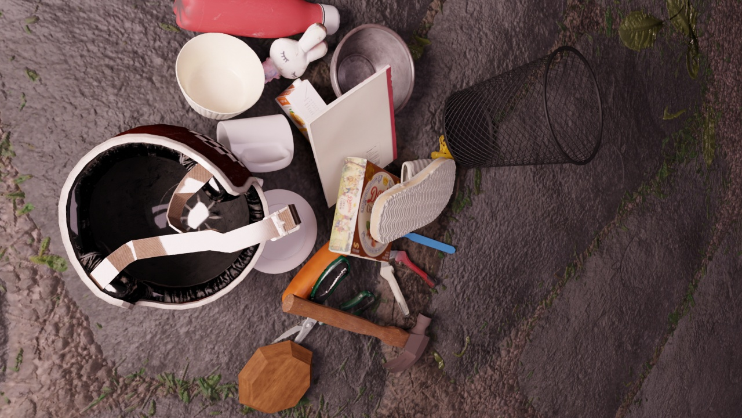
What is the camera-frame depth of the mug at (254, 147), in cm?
75.8
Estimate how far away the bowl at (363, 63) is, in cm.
84.8
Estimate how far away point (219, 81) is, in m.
0.700
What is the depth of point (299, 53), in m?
0.769
